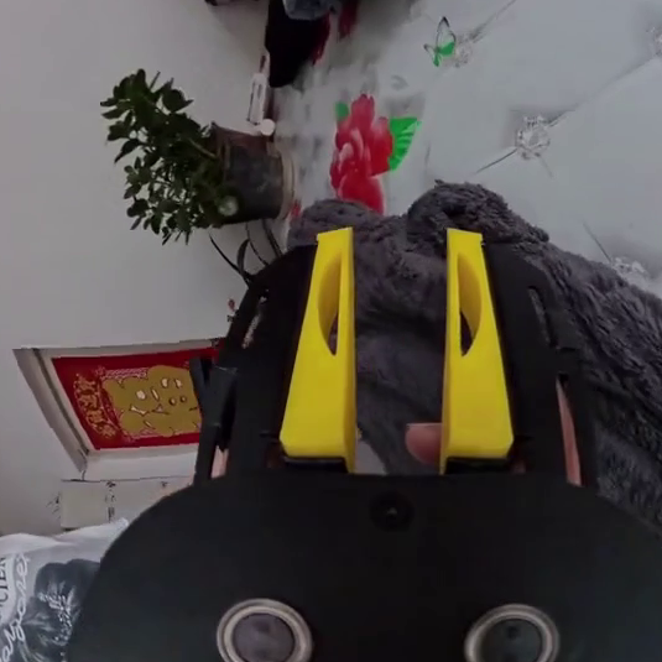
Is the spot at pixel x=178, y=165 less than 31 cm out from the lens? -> No
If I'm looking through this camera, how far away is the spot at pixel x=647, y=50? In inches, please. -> 3.5 in
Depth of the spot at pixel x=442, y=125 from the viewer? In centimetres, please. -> 26.3 cm
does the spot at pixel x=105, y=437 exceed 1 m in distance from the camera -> Yes
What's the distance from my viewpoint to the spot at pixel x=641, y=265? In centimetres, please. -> 14.0 cm
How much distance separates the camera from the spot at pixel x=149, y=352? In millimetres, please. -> 1585 mm
